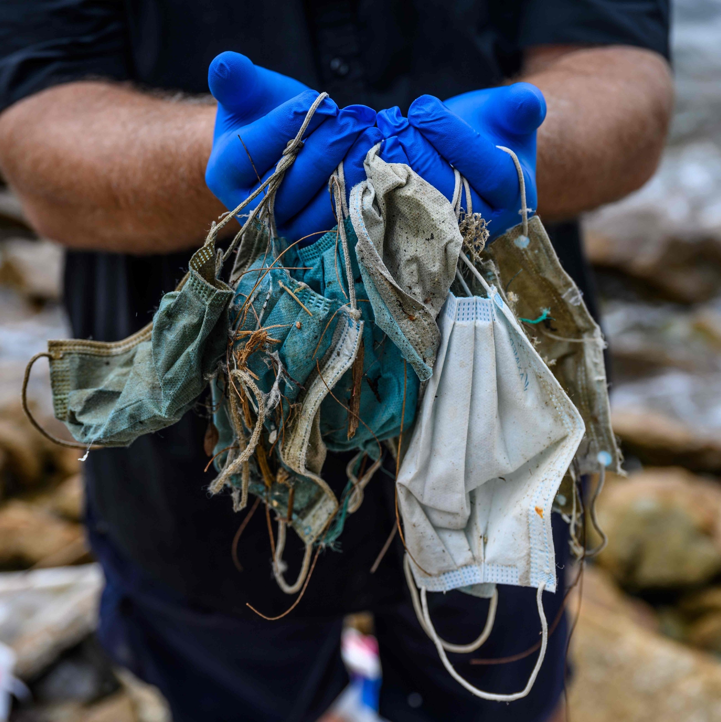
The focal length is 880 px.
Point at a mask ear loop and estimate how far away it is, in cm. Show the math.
Location: (341, 228)
Opposite edges: (341, 160), (354, 319)
Size in pixels = √((354 - 341)² + (319 - 160)²) = 160 px
Real size ≈ 9.2 cm
Distance = focal length · real size / size in pixels = 880 · 9.2 / 160 = 50.6 cm
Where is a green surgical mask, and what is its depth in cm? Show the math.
Location: (143, 365)
Opposite edges: (68, 428), (230, 291)
Size in pixels = √((230 - 68)² + (428 - 291)²) = 212 px
Real size ≈ 12.8 cm
Distance = focal length · real size / size in pixels = 880 · 12.8 / 212 = 53.1 cm
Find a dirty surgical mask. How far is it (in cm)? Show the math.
Location: (483, 466)
Opposite edges: (472, 690), (494, 286)
Size in pixels = √((494 - 472)² + (690 - 286)²) = 405 px
Real size ≈ 24.4 cm
Distance = focal length · real size / size in pixels = 880 · 24.4 / 405 = 53.0 cm
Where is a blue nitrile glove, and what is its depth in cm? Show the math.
Location: (269, 137)
Opposite edges: (214, 59), (334, 224)
Size in pixels = √((334 - 214)² + (224 - 59)²) = 204 px
Real size ≈ 11.9 cm
Distance = focal length · real size / size in pixels = 880 · 11.9 / 204 = 51.3 cm
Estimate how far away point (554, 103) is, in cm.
64.1
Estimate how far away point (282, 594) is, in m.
0.744
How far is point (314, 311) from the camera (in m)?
0.507
